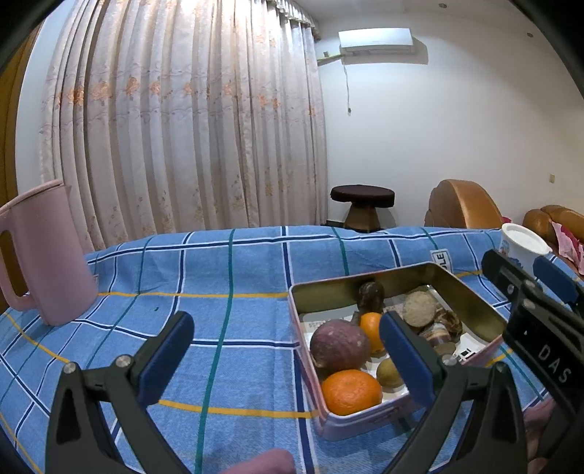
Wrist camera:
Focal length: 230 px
### Could you check if the stool seen at (361, 205) is closer to the camera than 300 cm? Answer yes or no.
yes

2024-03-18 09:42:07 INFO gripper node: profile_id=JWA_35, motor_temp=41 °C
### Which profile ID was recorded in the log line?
The profile ID recorded was JWA_35.

### Depth of the purple passion fruit seen at (339, 345) from the viewer in centimeters? Reply in plain English.
Around 15.1 cm.

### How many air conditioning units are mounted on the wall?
There is one air conditioning unit on the wall.

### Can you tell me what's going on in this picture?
Black gripper fingers reach towards a pinkish container of fruit on a table covered with a checked cloth, with a pink jug to the left and curtains, a stool and chairs in the background.

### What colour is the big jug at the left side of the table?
The jug is pink.

